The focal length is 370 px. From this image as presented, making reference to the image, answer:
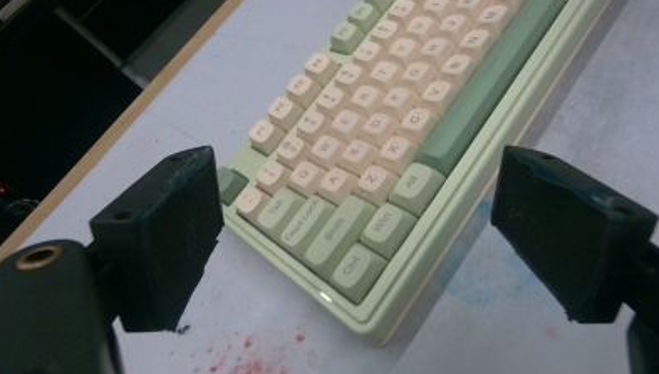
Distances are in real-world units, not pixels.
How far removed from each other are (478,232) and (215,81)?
0.301 metres

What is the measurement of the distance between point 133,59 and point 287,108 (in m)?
1.558

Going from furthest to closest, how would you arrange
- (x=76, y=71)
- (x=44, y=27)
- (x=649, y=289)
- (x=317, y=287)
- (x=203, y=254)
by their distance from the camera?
(x=76, y=71) → (x=44, y=27) → (x=317, y=287) → (x=203, y=254) → (x=649, y=289)

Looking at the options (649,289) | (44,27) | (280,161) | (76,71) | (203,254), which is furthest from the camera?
(76,71)

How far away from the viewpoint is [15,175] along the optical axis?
1.471m

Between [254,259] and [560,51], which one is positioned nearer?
[560,51]

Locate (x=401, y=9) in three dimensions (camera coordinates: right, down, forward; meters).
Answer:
(0.045, -0.111, 0.227)

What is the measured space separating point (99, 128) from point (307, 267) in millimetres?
1691

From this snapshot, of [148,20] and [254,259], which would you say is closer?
[254,259]

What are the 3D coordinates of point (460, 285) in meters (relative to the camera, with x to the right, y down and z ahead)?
(0.058, 0.044, 0.160)

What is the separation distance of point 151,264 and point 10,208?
73.58 inches

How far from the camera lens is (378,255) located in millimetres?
159

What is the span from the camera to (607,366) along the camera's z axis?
123 mm

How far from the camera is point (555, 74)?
18.2 centimetres

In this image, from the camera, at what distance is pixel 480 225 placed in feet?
0.556

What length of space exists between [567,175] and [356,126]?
0.130 meters

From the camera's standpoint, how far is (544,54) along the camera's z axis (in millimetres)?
176

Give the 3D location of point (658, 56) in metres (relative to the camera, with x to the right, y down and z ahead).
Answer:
(0.158, -0.063, 0.171)

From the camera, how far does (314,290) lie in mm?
167

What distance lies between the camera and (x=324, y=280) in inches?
6.58

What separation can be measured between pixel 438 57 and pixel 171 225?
17.1 cm

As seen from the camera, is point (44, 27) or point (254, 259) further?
point (44, 27)

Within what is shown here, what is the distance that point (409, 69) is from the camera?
7.94 inches
